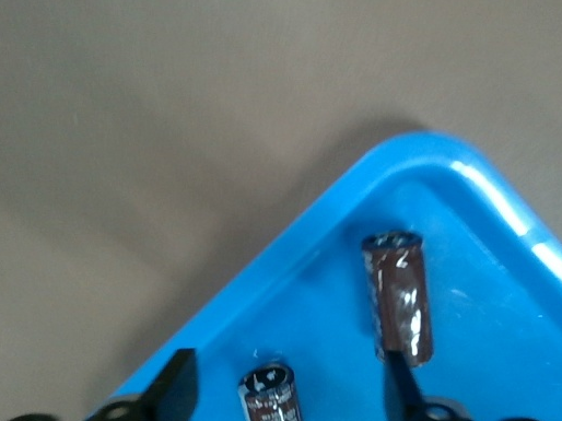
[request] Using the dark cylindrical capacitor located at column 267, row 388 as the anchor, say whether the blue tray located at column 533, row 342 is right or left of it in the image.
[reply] right
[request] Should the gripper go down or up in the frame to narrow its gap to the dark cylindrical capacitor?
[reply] down
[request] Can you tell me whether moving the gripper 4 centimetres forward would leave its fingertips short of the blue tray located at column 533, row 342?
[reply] yes
